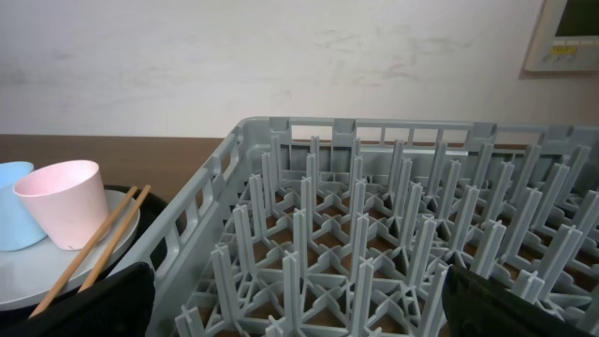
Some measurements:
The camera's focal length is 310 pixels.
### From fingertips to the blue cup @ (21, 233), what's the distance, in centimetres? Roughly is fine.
40 cm

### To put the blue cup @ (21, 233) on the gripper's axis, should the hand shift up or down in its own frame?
down

